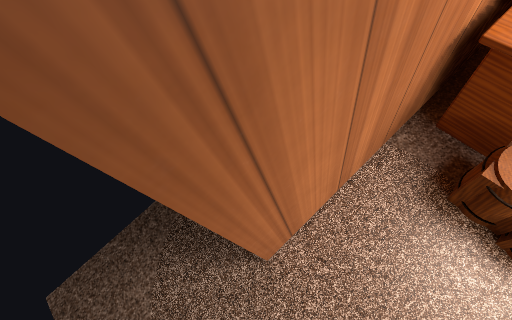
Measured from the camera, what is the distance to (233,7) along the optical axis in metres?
0.49

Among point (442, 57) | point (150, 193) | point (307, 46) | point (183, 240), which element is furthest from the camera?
point (183, 240)

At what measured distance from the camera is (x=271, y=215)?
1.49 metres

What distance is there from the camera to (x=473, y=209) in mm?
1970

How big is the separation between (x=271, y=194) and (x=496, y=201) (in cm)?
151.7

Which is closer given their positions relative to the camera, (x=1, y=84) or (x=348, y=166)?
(x=1, y=84)

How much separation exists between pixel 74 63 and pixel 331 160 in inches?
55.59

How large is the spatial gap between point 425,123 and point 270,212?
1860 mm

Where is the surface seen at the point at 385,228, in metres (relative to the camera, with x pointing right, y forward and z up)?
(1.018, 2.171, -0.538)

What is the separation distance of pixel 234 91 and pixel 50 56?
0.36 meters

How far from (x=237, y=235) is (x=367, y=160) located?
1.57 meters

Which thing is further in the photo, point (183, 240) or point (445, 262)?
point (183, 240)

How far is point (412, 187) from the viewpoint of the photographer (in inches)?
88.88

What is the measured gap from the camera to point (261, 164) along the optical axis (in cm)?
98.9

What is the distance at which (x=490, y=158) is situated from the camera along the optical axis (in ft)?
5.82

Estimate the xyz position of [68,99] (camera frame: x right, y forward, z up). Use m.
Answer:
(-0.272, 0.400, 0.088)

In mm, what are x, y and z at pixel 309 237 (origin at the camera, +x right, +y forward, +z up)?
(437, 2257, -633)

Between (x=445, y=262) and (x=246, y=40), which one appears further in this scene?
(x=445, y=262)

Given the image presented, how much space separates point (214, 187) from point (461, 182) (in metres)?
2.08

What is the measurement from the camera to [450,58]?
203.9cm

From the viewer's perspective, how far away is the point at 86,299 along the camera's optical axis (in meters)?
2.41

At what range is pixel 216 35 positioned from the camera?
504mm

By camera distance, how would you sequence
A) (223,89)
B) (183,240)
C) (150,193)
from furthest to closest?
(183,240) > (150,193) > (223,89)
